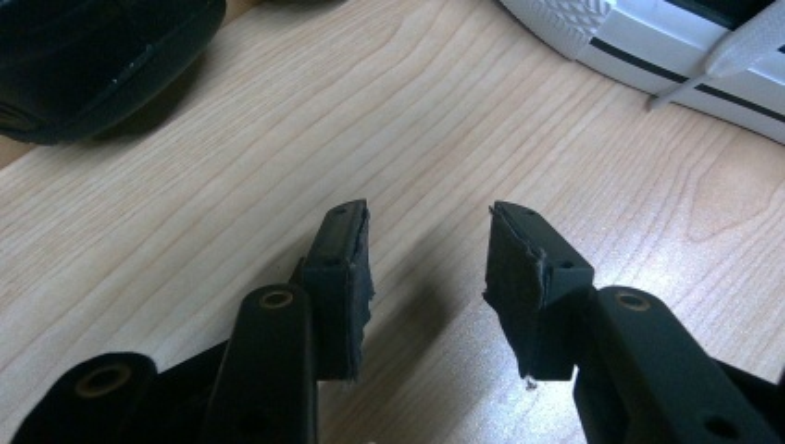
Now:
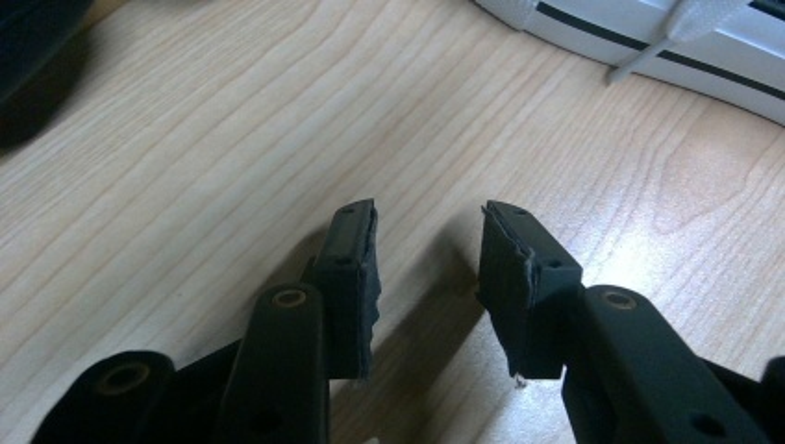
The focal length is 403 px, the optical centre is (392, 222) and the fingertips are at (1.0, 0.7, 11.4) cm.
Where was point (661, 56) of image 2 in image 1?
[698, 88]
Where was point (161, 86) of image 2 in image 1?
[264, 90]
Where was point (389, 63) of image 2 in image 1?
[459, 82]
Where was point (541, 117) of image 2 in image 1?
[590, 135]
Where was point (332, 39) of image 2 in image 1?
[410, 59]
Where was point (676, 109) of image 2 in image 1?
[708, 135]
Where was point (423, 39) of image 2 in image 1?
[488, 63]
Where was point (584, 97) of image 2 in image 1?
[627, 120]
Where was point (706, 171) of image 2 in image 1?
[734, 189]
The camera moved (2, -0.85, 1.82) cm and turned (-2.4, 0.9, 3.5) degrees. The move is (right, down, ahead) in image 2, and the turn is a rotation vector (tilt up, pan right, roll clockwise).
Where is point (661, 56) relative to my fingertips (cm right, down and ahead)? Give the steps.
In image 1: (698, 88)
Lens distortion: small
Without the rotation = (698, 88) rotated by (2.4, -0.9, -3.5) degrees = (684, 52)
Disparity in x = 684 - 661 = 23 px
Pixels from centre = 684 - 392 = 292 px
Depth = (focal length * move right - pixels from centre * move ahead) / disparity = (403 * 2 - 292 * 1.82) / 23 = (806 - 531.44) / 23 = 274.56 / 23 = 11.9 cm
Right of the camera = (x - centre x) * depth / focal length = (661 - 392) * 11.9 / 403 = 7.9 cm
Down from the camera = (y - centre y) * depth / focal length = (56 - 222) * 11.9 / 403 = -4.9 cm
From the fingertips = (right, down, depth) - fingertips = (7.9, -4.9, 11.9) - (1.0, 0.7, 11.4) = (6.9, -5.6, 0.5) cm
If I closed now, would that point be between the fingertips? no
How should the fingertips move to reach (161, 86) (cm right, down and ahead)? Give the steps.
In image 1: (264, 90)
Lens distortion: small
Without the rotation = (264, 90) rotated by (2.4, -0.9, -3.5) degrees = (247, 79)
Disparity in x = 247 - 161 = 86 px
Pixels from centre = 247 - 392 = -145 px
Depth = (focal length * move right - pixels from centre * move ahead) / disparity = (403 * 2 - (-145) * 1.82) / 86 = (806 - (-263.9)) / 86 = 1069.9 / 86 = 12.4 cm
Right of the camera = (x - centre x) * depth / focal length = (161 - 392) * 12.4 / 403 = -7.1 cm
Down from the camera = (y - centre y) * depth / focal length = (86 - 222) * 12.4 / 403 = -4.2 cm
From the fingertips = (right, down, depth) - fingertips = (-7.1, -4.2, 12.4) - (1.0, 0.7, 11.4) = (-8.1, -4.9, 1.0) cm
If I closed now, would that point be between the fingertips? no
